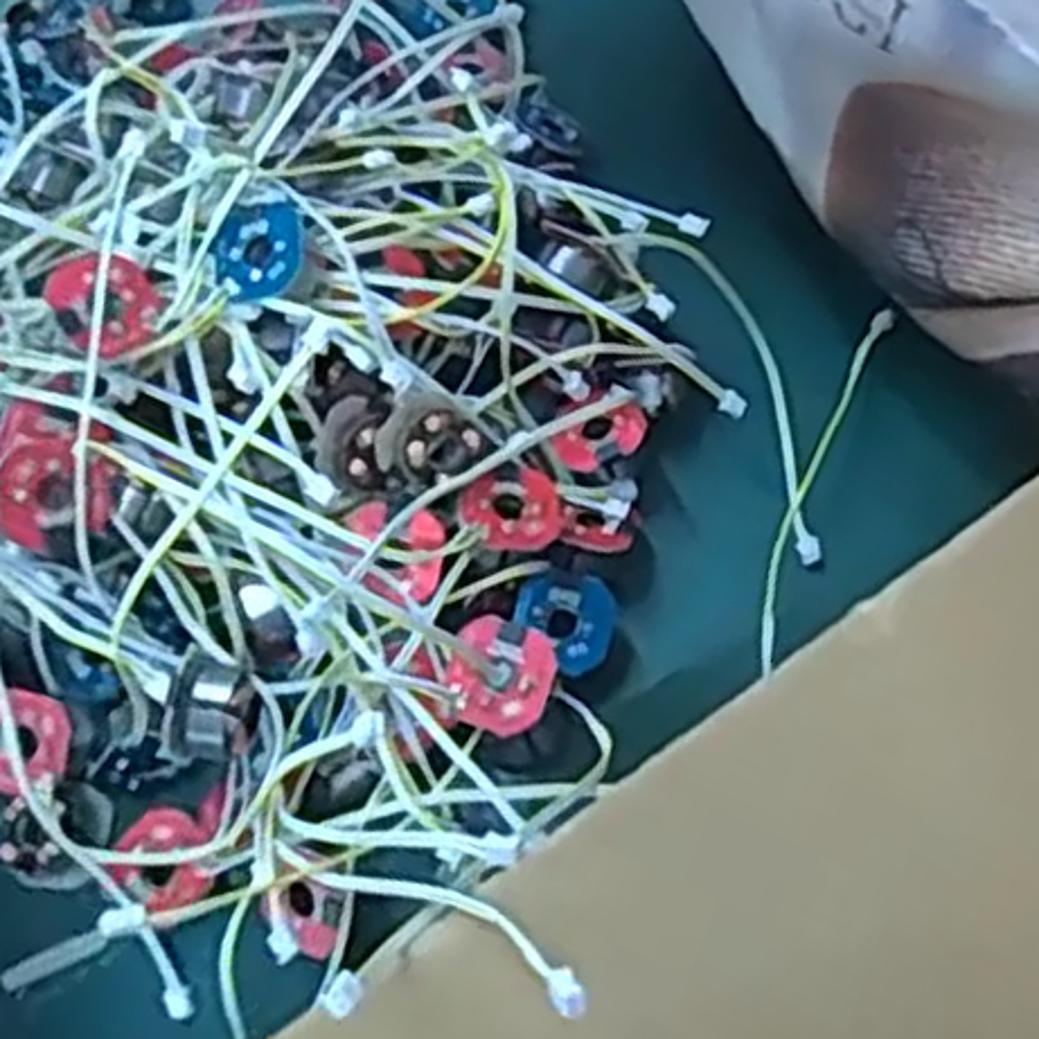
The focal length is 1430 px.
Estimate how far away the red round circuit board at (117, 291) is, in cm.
26.1
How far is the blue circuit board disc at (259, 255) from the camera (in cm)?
26.6
